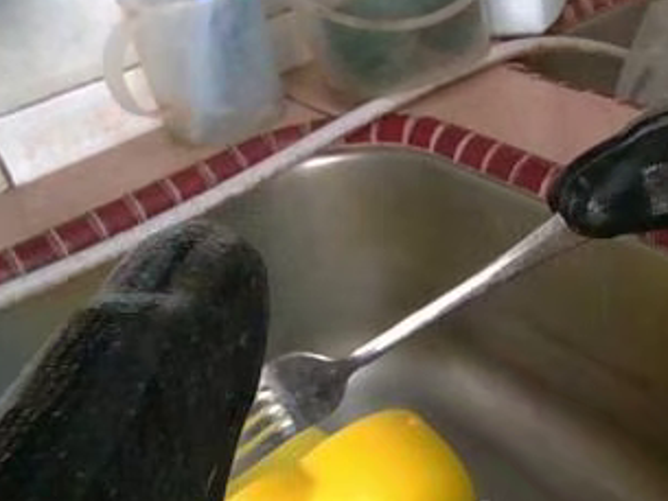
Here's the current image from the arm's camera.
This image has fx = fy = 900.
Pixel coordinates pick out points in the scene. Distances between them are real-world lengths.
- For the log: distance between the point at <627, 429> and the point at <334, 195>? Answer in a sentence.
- The point at <627, 429> and the point at <334, 195> sit about 18.9cm from each other.
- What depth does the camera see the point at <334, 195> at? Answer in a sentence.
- The range from the camera to the point at <334, 195> is 46.7cm.
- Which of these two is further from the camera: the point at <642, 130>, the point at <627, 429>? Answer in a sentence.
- In terms of distance to the camera, between the point at <642, 130> and the point at <627, 429> the larger belongs to the point at <627, 429>.
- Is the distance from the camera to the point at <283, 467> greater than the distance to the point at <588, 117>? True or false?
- false
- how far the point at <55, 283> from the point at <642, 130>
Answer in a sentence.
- From the point at <55, 283> to the point at <642, 130> it is 27.5cm.
